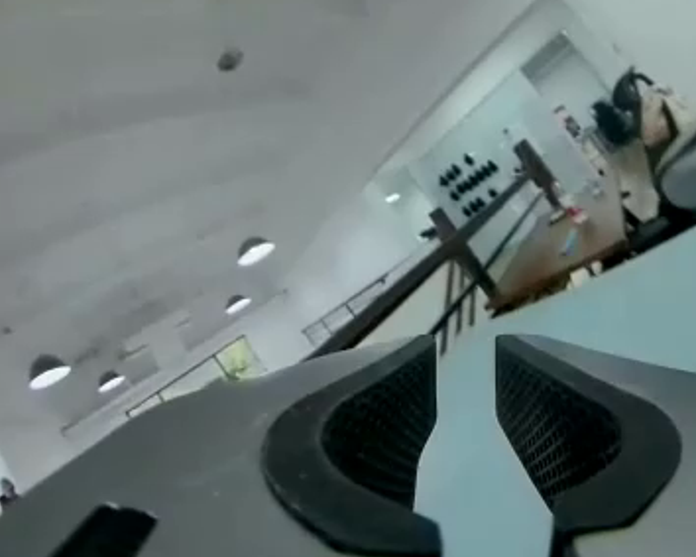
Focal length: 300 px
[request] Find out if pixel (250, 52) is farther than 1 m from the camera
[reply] Yes.
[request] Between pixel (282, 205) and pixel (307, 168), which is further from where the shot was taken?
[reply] Pixel (282, 205).
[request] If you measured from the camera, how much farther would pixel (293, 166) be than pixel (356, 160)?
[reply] 0.96 m.
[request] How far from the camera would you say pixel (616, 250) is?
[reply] 0.67 m.
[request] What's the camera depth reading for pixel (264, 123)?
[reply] 3.74 m.
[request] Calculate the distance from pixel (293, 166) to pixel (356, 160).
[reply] 1.40 m.
